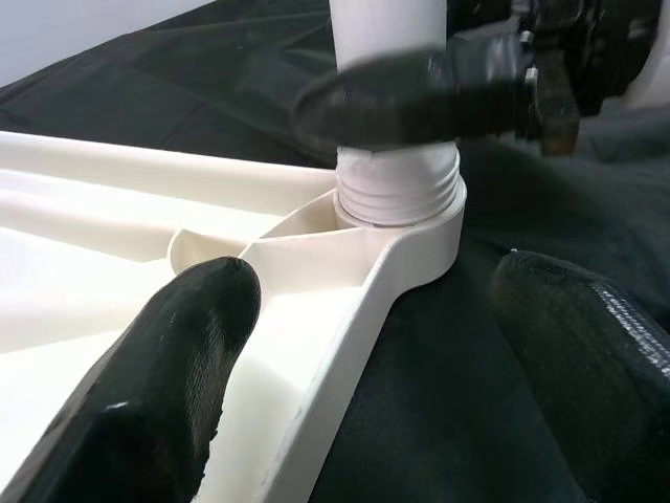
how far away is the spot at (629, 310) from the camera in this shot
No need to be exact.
About 6 centimetres.
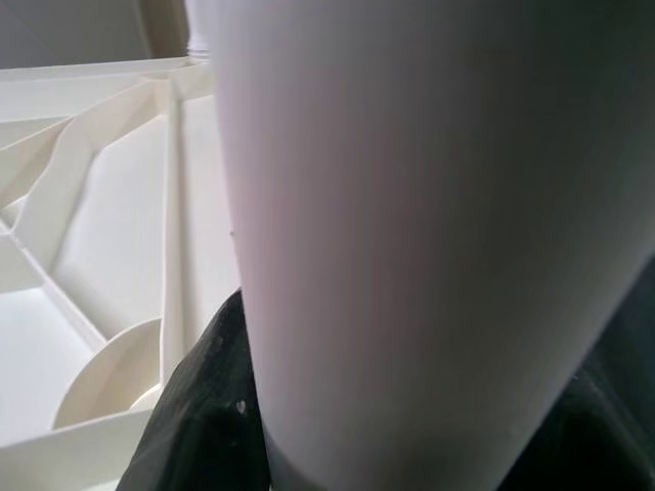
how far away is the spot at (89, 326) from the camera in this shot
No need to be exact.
About 16 centimetres.
